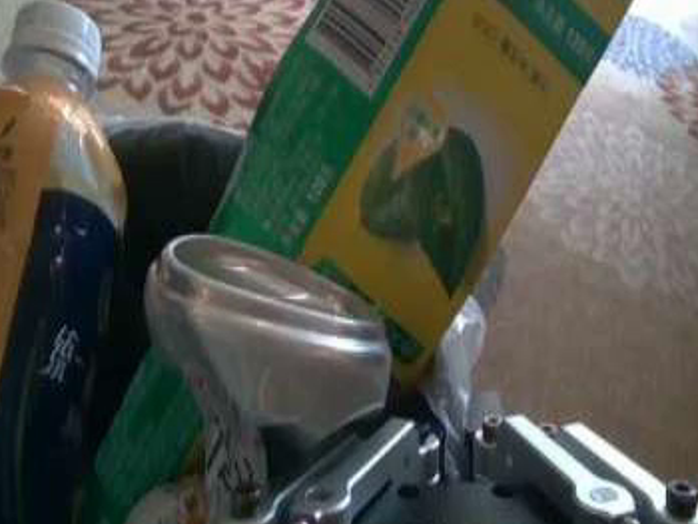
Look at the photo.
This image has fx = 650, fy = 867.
Query: Which is closer to the camera if you compare the green-and-yellow carton at 431,108 and point 549,216? Reply in plain English.
Result: Of point 549,216 and the green-and-yellow carton at 431,108, the one nearer the lens is the green-and-yellow carton at 431,108.
Query: point 693,84 vs point 348,70, which is further away
Reply in plain English.
Result: Of point 693,84 and point 348,70, the camera is farther from point 693,84.
Query: How do point 351,42 and point 671,48 compare, which is closer to the camera? Reply in plain English.
Result: Comparing point 351,42 with point 671,48, the nearer to the camera is point 351,42.
Query: What's the depth of point 419,192 in this frame in metres? No need to be exact. Reply in plain English.
Result: From where the picture was taken, point 419,192 is about 0.17 m away.
Query: How far away from the viewer does point 18,441 sit in metres? No need to be exact. Reply in plain English.
Result: The z-distance from the camera to point 18,441 is 0.18 m.
